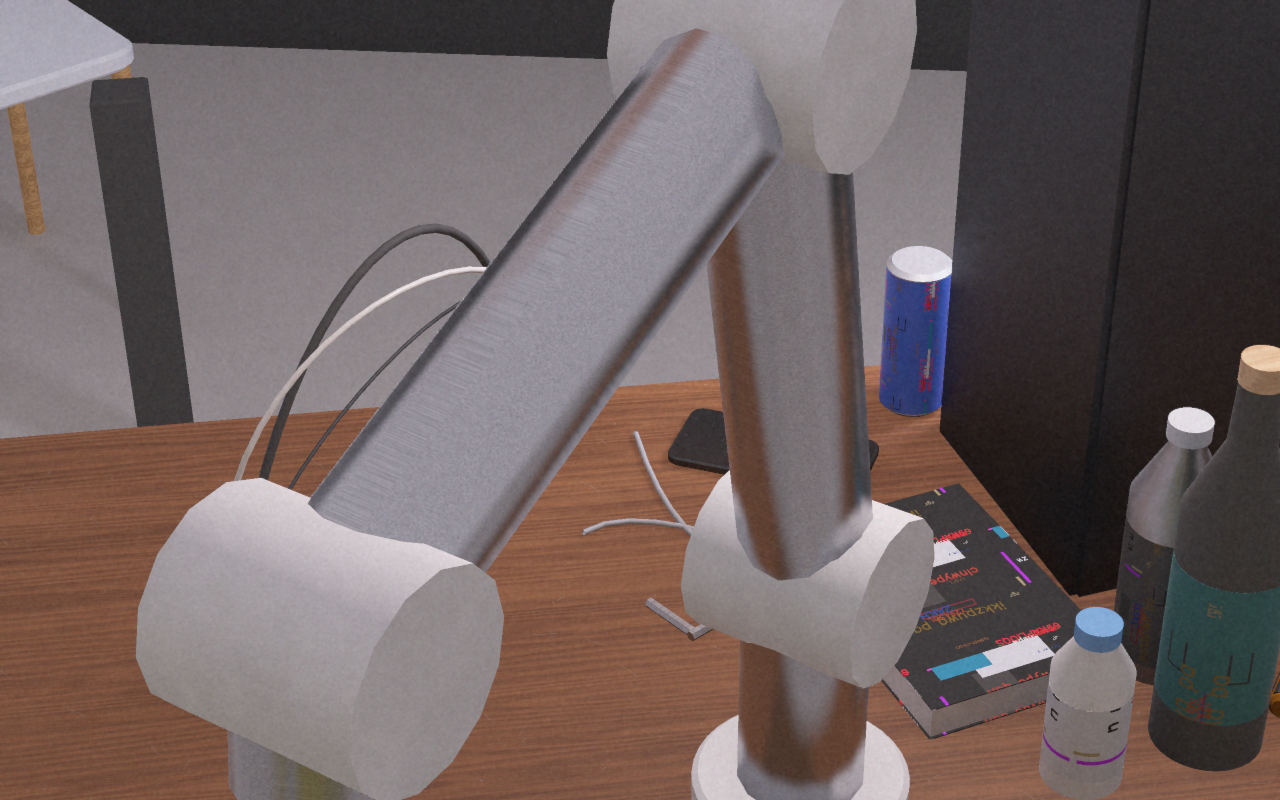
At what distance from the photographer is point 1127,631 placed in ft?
5.389

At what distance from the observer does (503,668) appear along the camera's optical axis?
5.484 ft

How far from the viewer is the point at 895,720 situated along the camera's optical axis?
63.90 inches

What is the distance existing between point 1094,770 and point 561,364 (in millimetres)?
642

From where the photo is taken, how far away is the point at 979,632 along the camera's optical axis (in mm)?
1659

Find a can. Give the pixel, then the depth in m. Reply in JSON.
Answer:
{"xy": [914, 330], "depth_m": 1.881}

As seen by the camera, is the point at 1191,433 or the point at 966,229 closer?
the point at 1191,433

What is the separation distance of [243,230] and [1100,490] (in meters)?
2.394

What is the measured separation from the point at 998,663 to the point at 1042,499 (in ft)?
0.550

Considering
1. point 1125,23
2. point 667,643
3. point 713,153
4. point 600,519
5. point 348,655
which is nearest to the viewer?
point 348,655

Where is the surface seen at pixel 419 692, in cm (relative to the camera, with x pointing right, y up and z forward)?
(-9.2, -12.2, 99.2)

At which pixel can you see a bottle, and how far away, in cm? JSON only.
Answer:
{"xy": [1225, 589], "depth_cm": 149.7}

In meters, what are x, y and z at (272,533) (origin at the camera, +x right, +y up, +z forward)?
(-0.154, -0.056, 0.998)

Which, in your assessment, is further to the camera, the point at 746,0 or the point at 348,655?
the point at 746,0

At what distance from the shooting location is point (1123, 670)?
151.2 cm

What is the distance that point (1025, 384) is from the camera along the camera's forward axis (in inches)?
68.53

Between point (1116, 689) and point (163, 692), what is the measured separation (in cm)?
70.6

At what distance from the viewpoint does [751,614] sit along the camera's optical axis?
140.9 cm

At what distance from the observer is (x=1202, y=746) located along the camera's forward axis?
61.76 inches
